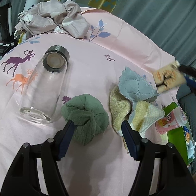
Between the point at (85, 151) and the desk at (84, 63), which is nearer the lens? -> The point at (85, 151)
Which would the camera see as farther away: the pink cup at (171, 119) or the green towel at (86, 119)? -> The pink cup
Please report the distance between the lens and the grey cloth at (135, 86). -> 18.8 centimetres
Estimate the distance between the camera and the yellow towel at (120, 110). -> 18.3 centimetres
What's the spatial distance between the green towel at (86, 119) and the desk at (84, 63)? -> 20.0 centimetres
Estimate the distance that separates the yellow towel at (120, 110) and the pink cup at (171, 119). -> 18.1 centimetres
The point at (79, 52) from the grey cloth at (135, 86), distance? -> 22.9 centimetres
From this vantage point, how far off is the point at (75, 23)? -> 31.6 centimetres
